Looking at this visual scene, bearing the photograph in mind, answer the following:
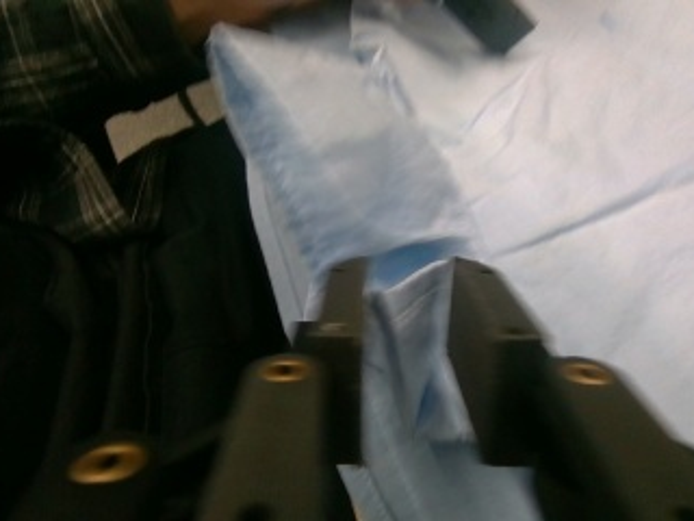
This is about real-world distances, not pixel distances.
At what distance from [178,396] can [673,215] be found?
0.236m

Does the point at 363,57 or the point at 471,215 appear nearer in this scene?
the point at 471,215

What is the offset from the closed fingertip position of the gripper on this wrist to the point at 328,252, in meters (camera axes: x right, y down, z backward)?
(-0.019, -0.009, -0.058)

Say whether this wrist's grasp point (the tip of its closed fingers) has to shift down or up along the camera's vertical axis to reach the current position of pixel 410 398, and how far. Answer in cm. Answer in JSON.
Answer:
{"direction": "down", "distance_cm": 2.8}

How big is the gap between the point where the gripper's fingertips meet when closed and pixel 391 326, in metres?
0.015

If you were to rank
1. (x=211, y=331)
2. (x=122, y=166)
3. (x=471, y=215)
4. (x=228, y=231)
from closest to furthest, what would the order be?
(x=471, y=215)
(x=211, y=331)
(x=228, y=231)
(x=122, y=166)

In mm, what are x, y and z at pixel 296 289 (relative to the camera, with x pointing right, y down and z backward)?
(-18, 11, -174)

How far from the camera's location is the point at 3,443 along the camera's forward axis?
0.212m

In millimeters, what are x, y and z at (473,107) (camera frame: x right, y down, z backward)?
(57, -69, -209)

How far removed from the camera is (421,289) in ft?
0.427

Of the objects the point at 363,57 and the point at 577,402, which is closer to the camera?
the point at 577,402

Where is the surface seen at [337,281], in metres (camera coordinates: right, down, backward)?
(-0.002, 0.004, -0.098)

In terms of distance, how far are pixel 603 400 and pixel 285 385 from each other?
0.044 meters

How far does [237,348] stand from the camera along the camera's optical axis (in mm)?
266

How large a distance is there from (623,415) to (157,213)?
336mm

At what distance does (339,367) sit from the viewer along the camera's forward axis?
7.7 cm

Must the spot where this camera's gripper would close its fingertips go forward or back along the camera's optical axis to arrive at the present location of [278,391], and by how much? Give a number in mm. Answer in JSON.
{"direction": "back", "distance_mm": 46}

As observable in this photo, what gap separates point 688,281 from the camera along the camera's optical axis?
0.139 metres

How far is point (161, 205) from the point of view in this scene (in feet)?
1.149

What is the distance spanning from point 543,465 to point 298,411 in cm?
3.9

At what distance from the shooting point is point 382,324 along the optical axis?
0.124 m

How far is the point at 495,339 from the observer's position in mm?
76

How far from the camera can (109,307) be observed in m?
0.286

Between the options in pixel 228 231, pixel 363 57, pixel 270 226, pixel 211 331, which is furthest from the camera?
pixel 228 231

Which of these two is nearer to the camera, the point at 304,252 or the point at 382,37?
the point at 304,252

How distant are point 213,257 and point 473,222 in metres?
0.192

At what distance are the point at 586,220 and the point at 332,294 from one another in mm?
111
